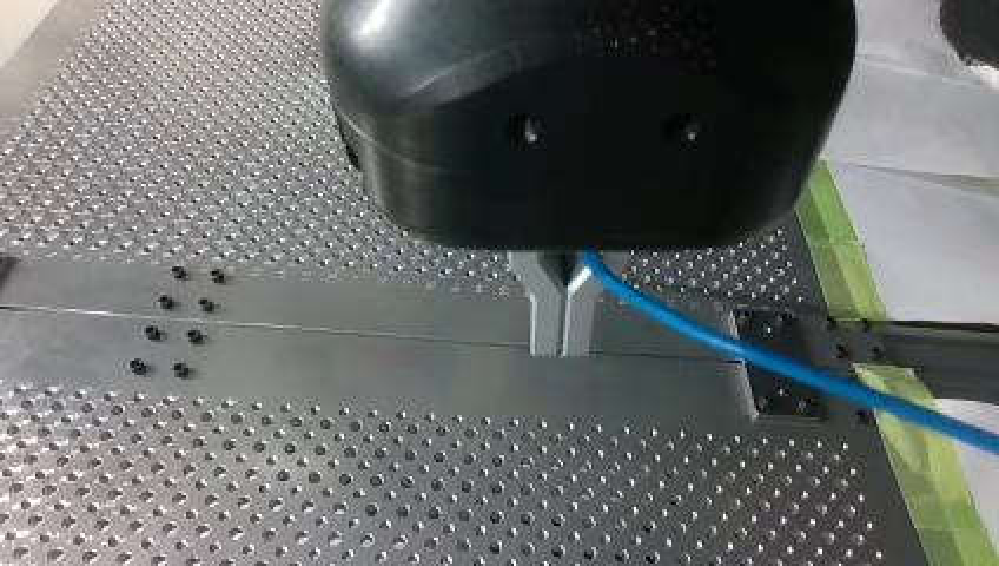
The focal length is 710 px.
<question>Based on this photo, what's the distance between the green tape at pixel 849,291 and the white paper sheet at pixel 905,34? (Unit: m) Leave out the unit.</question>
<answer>0.541</answer>
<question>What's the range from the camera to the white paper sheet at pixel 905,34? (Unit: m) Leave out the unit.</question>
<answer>0.958</answer>
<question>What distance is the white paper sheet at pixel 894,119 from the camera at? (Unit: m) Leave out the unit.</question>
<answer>0.815</answer>
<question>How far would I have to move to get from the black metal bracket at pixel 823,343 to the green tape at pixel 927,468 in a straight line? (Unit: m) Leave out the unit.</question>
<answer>0.118</answer>
